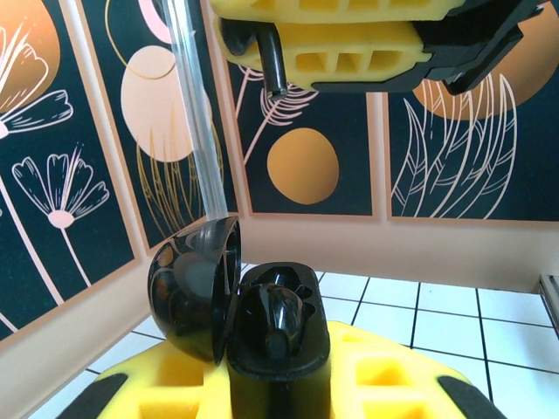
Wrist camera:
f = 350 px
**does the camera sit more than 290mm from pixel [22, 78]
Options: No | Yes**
Yes

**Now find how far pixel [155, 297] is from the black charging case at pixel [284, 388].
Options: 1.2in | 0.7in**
1.2in

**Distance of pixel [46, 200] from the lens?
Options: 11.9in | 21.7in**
21.7in

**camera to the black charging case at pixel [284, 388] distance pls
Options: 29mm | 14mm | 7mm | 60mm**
60mm

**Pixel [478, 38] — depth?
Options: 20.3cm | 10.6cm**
10.6cm

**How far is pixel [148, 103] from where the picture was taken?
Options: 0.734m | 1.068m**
0.734m

